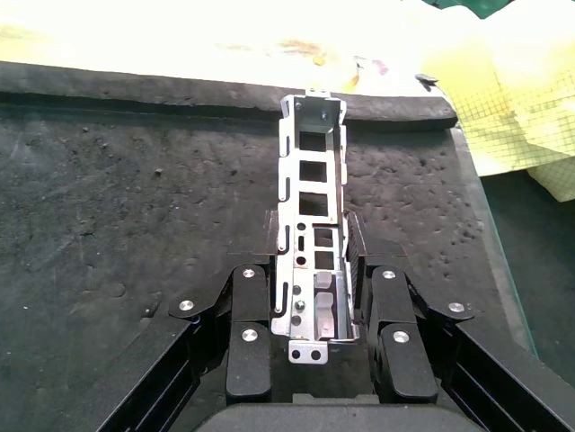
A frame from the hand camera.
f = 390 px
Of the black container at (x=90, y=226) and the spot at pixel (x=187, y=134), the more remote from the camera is the spot at pixel (x=187, y=134).
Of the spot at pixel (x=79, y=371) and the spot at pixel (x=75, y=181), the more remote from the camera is the spot at pixel (x=75, y=181).
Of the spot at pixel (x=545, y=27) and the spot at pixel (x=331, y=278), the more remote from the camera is the spot at pixel (x=545, y=27).
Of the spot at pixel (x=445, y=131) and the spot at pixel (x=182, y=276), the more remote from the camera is the spot at pixel (x=445, y=131).
